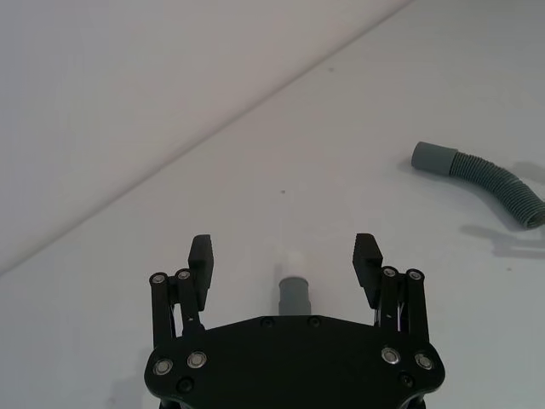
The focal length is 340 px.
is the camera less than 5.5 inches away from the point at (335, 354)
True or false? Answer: True
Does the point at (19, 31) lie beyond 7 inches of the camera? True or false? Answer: True
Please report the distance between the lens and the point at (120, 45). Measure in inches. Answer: 13.8 inches
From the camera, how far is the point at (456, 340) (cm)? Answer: 25.2 centimeters
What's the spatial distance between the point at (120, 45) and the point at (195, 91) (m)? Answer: 0.112 meters
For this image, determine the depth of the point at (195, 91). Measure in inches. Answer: 17.5 inches
